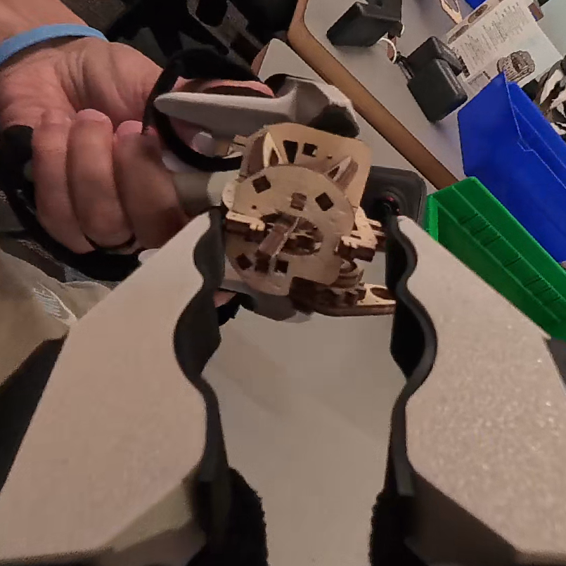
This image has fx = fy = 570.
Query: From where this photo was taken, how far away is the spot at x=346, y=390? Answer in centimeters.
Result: Maybe 48.3 centimeters.
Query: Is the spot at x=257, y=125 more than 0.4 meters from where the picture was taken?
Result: No
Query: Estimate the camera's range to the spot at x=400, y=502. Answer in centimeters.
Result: That's 7.6 centimeters.
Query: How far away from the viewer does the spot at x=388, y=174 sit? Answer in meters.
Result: Roughly 0.295 meters from the viewpoint.
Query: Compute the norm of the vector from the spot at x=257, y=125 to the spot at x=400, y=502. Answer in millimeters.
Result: It's about 149 millimeters.
